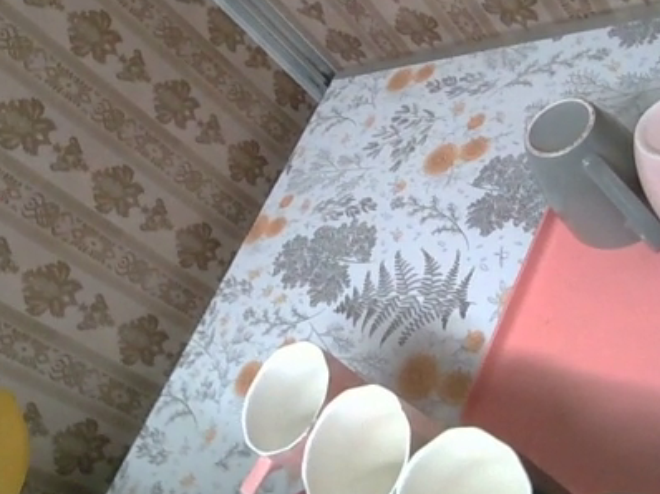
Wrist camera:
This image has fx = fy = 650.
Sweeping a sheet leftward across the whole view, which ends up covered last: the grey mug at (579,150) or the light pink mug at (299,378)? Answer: The light pink mug
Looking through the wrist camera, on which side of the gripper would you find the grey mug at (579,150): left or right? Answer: Right
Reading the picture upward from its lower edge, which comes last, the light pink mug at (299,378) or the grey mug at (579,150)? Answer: The grey mug
